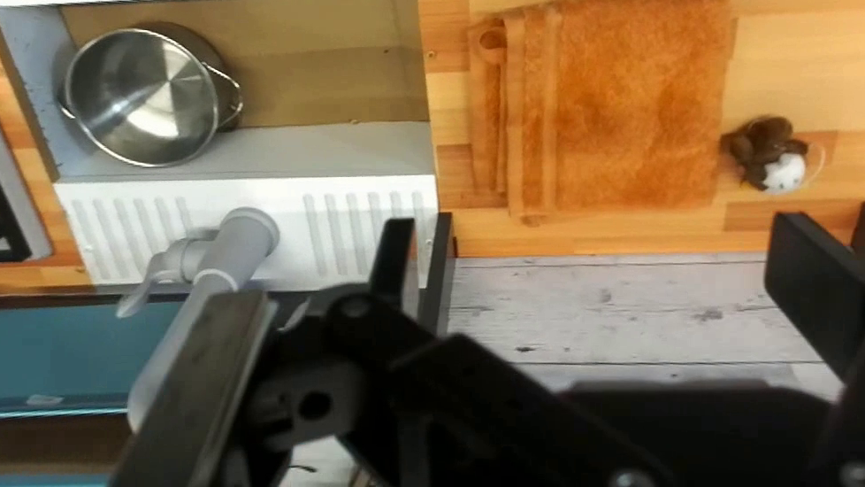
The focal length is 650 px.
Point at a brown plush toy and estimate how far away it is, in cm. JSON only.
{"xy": [761, 147], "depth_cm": 47.9}
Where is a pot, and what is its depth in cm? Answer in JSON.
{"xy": [149, 96], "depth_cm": 56.4}
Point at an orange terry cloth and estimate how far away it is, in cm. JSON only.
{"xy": [624, 54], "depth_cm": 46.1}
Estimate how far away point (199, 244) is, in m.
0.508
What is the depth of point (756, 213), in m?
0.524
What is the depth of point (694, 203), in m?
0.515
